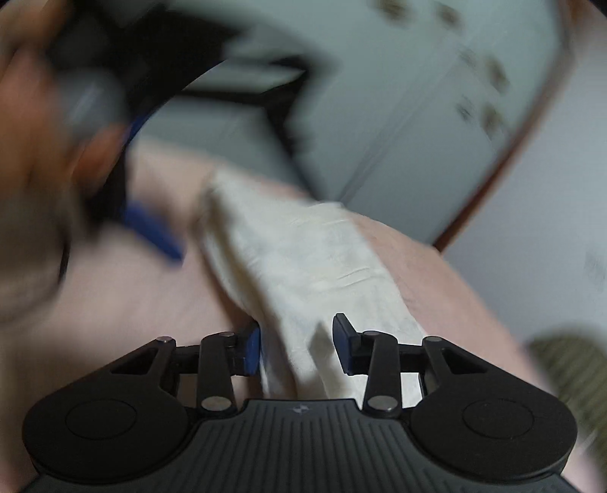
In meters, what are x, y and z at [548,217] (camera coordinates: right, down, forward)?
(1.261, -0.209, 1.062)

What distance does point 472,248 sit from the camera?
4.570ft

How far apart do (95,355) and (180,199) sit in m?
0.16

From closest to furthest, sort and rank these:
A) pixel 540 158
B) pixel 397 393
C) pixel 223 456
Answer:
pixel 223 456 → pixel 397 393 → pixel 540 158

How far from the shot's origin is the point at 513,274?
3.891ft

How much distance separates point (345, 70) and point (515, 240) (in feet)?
4.05

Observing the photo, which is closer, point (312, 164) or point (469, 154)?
point (312, 164)

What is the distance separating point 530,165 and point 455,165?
533 mm

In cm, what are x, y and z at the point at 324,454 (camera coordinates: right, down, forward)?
(0.3, 3.7, 4.3)

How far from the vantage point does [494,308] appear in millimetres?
1237

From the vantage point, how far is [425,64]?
0.69 metres

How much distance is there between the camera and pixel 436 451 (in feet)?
0.13

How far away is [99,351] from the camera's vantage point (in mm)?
108

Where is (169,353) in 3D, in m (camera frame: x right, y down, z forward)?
(-0.043, 0.030, 0.078)

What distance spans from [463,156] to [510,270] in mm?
646

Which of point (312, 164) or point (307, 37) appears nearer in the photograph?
point (307, 37)

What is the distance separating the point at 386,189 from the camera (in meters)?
1.05

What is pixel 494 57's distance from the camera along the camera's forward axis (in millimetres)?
747

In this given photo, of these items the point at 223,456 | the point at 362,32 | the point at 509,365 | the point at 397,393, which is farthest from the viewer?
the point at 362,32

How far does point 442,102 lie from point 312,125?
0.56 meters

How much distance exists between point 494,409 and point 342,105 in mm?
784

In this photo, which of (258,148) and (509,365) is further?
(258,148)

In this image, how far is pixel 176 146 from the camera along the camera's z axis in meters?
0.55
